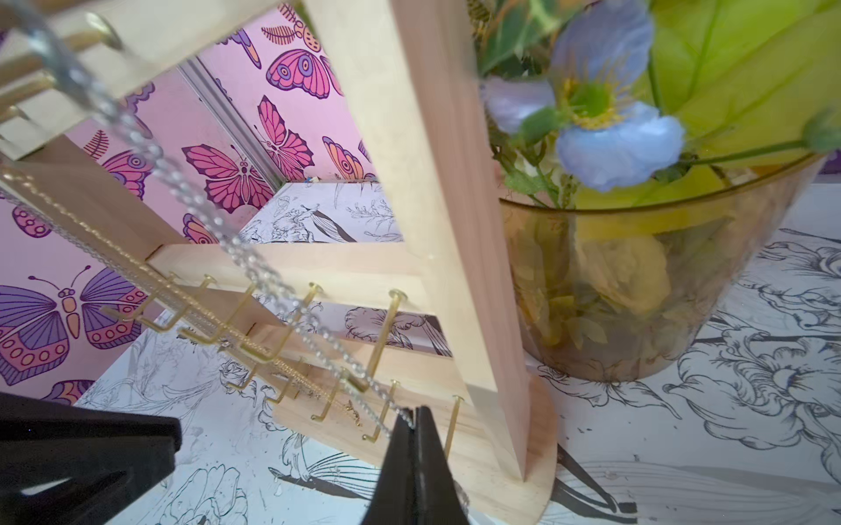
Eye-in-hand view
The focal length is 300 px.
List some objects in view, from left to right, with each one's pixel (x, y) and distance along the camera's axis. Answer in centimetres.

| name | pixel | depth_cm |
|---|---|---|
| wooden jewelry stand | [405, 69] | 4.0 |
| amber glass vase | [611, 295] | 15.0 |
| blue artificial flower | [612, 139] | 8.4 |

